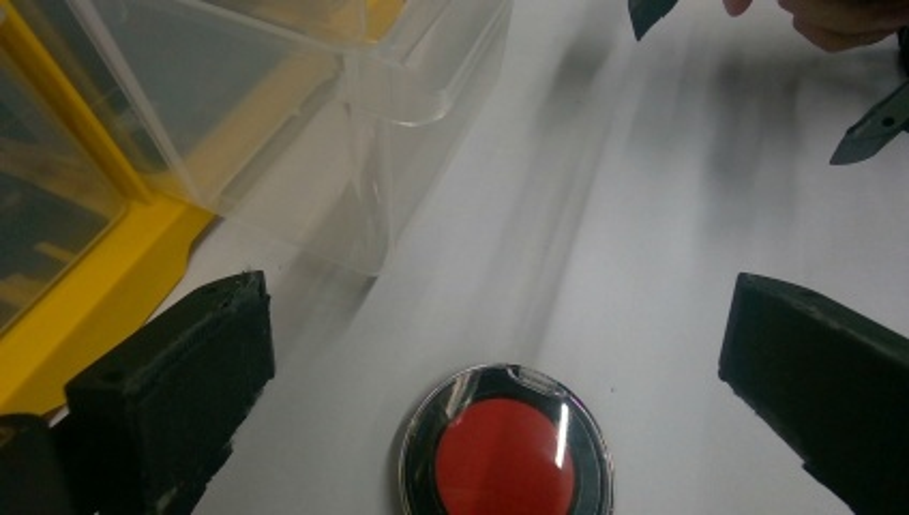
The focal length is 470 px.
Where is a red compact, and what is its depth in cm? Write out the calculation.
Location: (502, 453)
Edge pixels: (406, 439), (601, 439)
Apparent span = 601 - 406 = 195 px
Real span ≈ 5.9 cm
Depth = focal length × real span / apparent span = 470 × 5.9 / 195 = 14.2 cm
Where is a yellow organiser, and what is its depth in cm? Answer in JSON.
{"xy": [99, 234], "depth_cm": 14.9}
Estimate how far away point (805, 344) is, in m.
0.071
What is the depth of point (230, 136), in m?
0.123
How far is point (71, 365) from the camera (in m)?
0.136
